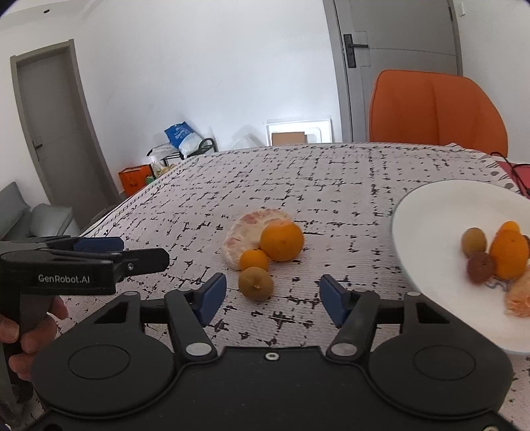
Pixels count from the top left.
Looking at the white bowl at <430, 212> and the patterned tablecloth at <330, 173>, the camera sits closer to the white bowl.
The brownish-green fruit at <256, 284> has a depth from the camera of 18.0 centimeters.
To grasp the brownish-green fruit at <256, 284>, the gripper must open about 2.7 centimeters.
